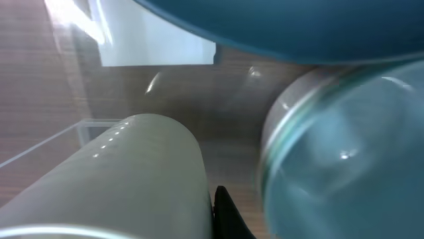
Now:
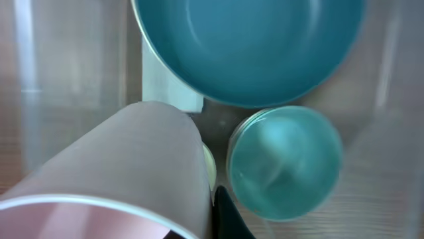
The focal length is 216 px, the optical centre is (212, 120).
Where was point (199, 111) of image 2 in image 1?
[209, 61]
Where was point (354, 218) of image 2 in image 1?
out of view
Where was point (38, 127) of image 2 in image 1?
out of view
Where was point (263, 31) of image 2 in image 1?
out of view
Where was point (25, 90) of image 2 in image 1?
out of view
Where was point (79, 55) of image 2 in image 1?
out of view
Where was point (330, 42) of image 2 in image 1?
out of view
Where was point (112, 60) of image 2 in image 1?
out of view
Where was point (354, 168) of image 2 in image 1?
out of view
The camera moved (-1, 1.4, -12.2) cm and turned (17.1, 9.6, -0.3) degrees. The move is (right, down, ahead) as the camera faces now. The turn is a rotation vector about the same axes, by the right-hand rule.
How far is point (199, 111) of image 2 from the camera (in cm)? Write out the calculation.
Match in image 1: (209, 61)
Lens distortion: small
Corrected for the turn = (209, 61) rotated by (-17.1, -9.6, 0.3) degrees = (173, 127)
Shift in x = 173 - 199 = -26 px
Pixels from centre = 173 - 212 = -39 px
Depth = (focal length · move right - pixels from centre · move ahead) / shift = (216 · (-1) - (-39) · (-12.2)) / (-26) = (-216 - 475.8) / (-26) = -691.8 / (-26) = 26.6 cm
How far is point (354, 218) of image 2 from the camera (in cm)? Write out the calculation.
Match in image 1: out of view, so can't triangulate
Depth by eye ≈ 32.3 cm
